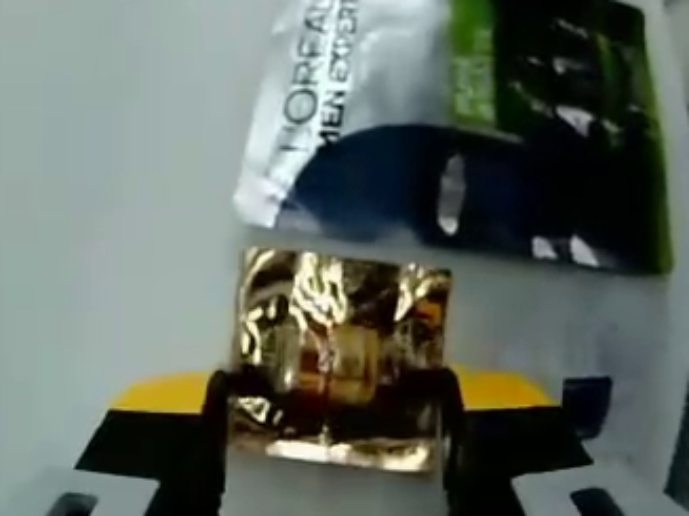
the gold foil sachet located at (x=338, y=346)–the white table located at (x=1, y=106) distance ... 165 millimetres.
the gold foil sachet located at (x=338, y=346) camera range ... 131 millimetres.
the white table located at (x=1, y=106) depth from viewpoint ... 137 millimetres.
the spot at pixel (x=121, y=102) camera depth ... 139 millimetres.
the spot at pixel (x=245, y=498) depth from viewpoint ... 124 millimetres.
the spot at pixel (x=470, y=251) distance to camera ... 136 millimetres.
